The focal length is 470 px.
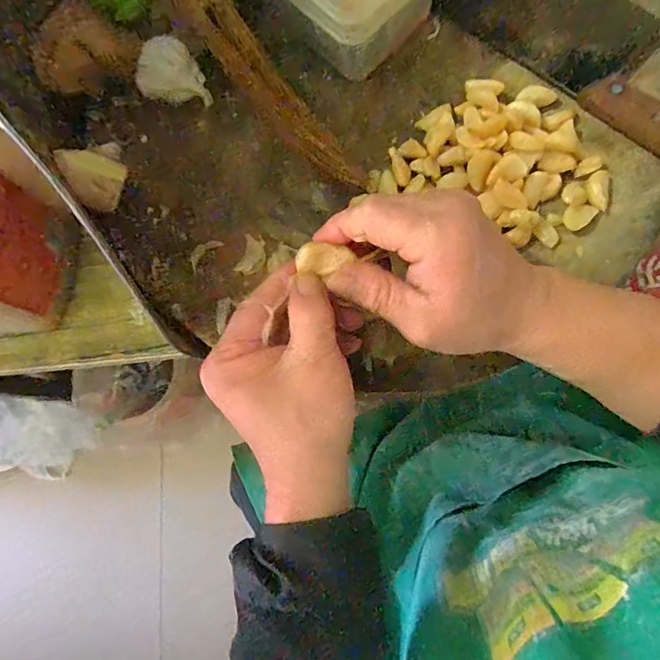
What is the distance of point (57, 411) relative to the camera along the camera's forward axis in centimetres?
116.6

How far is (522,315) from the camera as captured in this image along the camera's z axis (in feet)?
0.84

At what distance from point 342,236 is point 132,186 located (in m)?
0.21

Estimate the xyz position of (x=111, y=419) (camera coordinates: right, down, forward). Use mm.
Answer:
(-434, 182, 987)

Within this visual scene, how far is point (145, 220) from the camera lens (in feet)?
1.21

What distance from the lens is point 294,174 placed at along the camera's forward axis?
0.37 m

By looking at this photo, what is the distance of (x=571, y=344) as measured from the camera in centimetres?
26.2

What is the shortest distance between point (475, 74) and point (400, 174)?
0.11 metres

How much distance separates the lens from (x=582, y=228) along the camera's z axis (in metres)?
0.32

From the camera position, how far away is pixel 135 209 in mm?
369

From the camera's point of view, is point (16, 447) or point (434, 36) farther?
point (16, 447)

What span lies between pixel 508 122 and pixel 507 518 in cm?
32.1

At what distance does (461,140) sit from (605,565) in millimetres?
303

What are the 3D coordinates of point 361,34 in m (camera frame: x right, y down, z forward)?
(0.024, -0.209, 0.330)

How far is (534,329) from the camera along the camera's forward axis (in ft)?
0.85

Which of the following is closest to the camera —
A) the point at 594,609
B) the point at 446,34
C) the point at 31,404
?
the point at 594,609

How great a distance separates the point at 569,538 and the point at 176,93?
1.463 feet

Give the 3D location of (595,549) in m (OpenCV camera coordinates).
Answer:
(0.180, 0.148, 0.296)

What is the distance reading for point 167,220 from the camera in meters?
0.37

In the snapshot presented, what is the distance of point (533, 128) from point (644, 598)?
1.003 ft

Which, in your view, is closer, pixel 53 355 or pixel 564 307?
pixel 564 307

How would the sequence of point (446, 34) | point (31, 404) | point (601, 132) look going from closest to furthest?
point (601, 132) → point (446, 34) → point (31, 404)

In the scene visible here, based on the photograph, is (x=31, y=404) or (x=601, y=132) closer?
(x=601, y=132)
